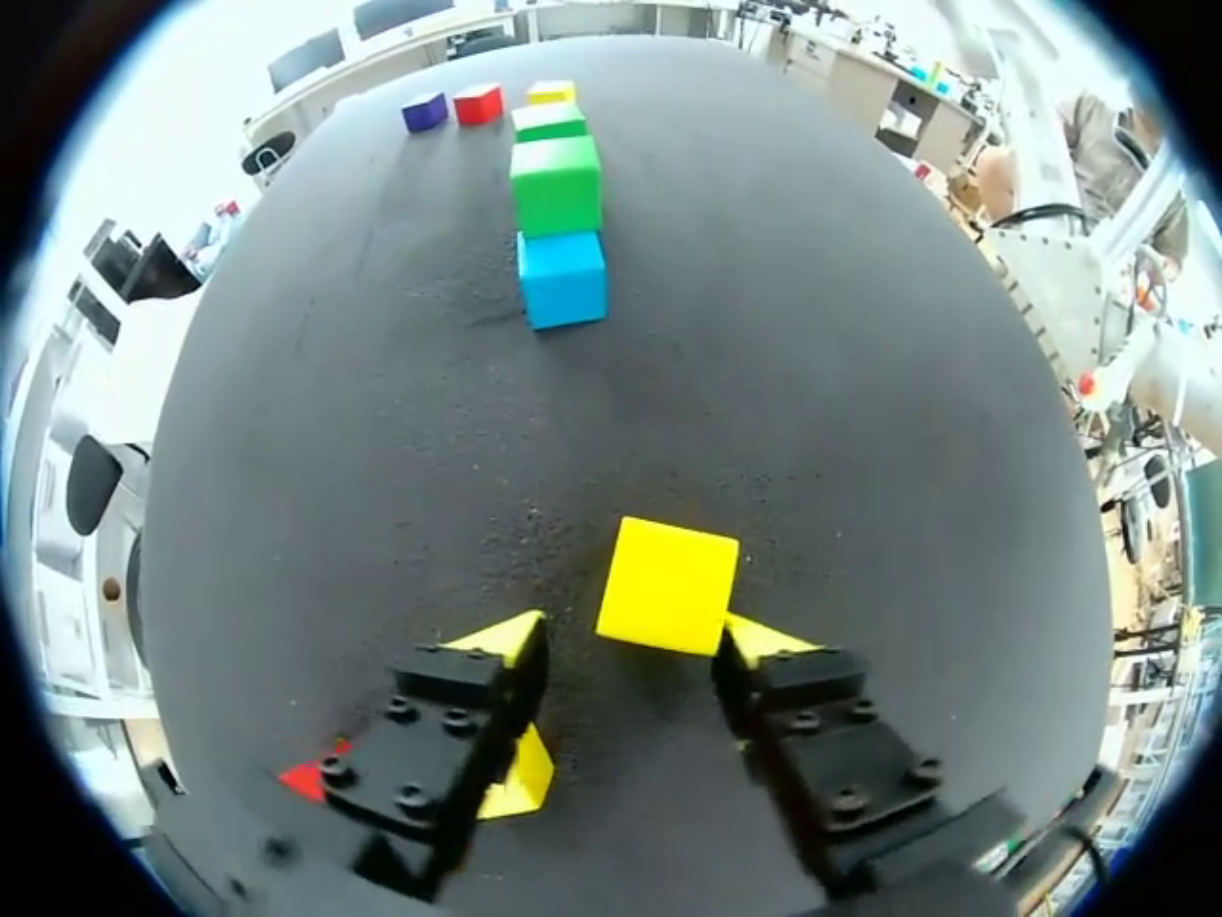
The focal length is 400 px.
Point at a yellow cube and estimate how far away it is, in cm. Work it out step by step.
Location: (673, 574)
Edges: (656, 647), (680, 527)
Size in pixels = √((680 − 656)² + (647 − 527)²) = 122 px
Real size ≈ 3.1 cm
Depth = focal length × real size / size in pixels = 400 × 3.1 / 122 = 10.2 cm
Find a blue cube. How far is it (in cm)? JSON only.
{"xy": [562, 268], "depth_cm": 12.7}
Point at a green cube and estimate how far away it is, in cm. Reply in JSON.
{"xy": [554, 172], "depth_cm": 10.7}
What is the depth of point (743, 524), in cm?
13.2
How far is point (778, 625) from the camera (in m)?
0.121
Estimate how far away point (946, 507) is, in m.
0.136
